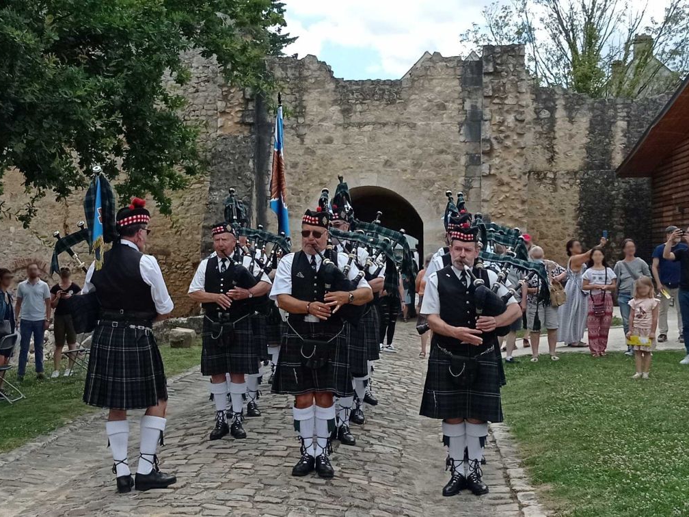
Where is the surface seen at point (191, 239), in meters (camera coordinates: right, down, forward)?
(-3.54, -0.43, 22.12)

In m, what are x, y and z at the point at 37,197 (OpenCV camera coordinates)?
(-3.34, -0.67, 10.38)

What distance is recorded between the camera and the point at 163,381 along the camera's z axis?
6.34m

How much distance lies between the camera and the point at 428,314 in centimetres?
600

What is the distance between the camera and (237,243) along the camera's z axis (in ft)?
27.8

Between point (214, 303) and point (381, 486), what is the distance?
2.20 m

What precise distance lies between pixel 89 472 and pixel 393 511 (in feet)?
8.18

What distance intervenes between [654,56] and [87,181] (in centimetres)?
2534

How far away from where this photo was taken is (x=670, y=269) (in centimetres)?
1279

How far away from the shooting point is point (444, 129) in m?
21.1

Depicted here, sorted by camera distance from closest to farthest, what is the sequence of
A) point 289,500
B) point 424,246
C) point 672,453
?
point 289,500
point 672,453
point 424,246

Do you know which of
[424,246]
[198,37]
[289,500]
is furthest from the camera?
[424,246]

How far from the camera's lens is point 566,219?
70.3 feet

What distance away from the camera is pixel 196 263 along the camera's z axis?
2203 cm

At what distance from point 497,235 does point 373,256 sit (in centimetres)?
335

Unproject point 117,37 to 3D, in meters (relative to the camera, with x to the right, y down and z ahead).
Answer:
(-2.48, -2.41, 10.44)

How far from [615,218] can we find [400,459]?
15277mm

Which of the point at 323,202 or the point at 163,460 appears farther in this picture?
the point at 323,202

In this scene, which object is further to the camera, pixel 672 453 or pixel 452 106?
pixel 452 106

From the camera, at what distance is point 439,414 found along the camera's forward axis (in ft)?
19.7

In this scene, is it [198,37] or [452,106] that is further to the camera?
[452,106]

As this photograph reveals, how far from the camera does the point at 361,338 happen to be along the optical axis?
7089 mm

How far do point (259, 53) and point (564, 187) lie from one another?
9822mm
